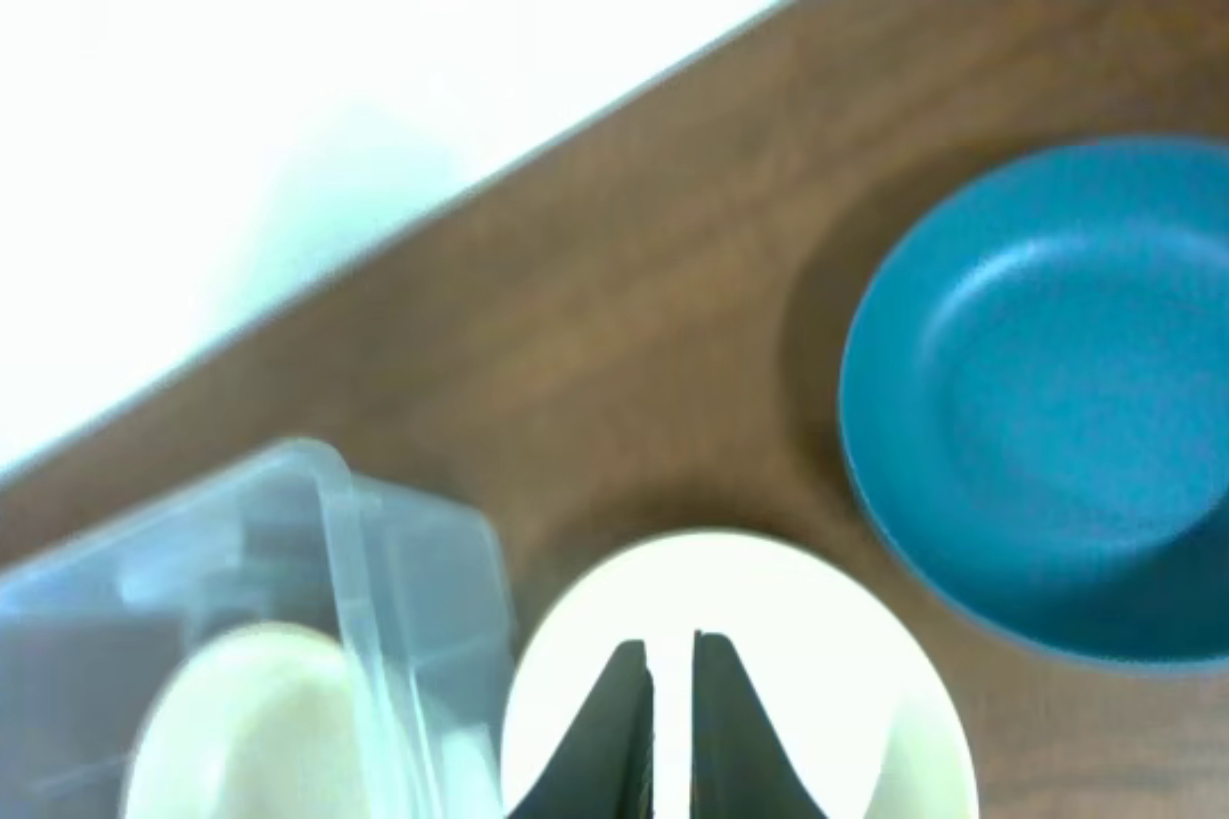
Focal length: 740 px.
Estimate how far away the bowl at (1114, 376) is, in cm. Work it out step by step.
True size ≈ 21.2 cm
Edge pixels: (1114, 139), (1114, 663)
Size in pixels = 663 − 139 = 524 px
Depth = focal length × true size / size in pixels = 740 × 21.2 / 524 = 29.9 cm
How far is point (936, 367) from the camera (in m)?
0.34
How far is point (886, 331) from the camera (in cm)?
33.8
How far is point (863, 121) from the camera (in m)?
0.38
